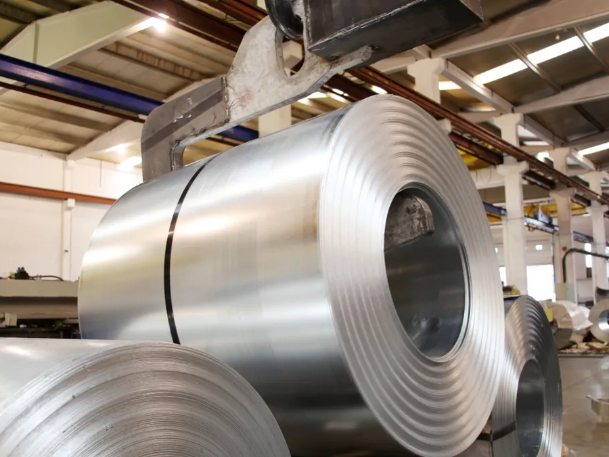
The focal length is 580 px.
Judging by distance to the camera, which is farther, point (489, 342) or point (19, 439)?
point (489, 342)

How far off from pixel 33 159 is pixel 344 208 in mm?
10423

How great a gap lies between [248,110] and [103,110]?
4893mm

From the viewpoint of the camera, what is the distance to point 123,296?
1.29m

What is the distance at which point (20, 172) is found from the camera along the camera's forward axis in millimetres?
9922

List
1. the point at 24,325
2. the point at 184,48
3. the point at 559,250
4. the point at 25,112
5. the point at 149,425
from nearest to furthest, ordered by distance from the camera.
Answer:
the point at 149,425, the point at 24,325, the point at 184,48, the point at 25,112, the point at 559,250

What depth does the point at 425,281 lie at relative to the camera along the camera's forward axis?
1.52 metres

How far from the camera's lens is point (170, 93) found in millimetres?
8093

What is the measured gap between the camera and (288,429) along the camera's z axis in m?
1.08

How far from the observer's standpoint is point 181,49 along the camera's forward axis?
6.91m

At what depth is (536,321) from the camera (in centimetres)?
184

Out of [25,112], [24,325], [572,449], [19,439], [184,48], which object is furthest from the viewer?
[25,112]

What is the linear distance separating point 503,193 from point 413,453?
1506 cm

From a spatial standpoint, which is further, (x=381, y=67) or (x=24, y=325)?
(x=381, y=67)

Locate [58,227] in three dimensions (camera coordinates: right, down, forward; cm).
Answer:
(-448, -3, 1044)

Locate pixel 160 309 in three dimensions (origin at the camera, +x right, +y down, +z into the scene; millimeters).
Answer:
(-293, 166, 1174)

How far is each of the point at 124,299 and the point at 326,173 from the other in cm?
60

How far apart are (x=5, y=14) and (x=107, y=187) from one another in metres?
5.59

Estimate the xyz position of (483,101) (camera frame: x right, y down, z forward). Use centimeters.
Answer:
(279, -198, 907)

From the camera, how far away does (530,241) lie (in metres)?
19.0

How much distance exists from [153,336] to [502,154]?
30.7ft

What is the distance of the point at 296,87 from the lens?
1265mm

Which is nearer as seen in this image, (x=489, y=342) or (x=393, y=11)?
(x=393, y=11)
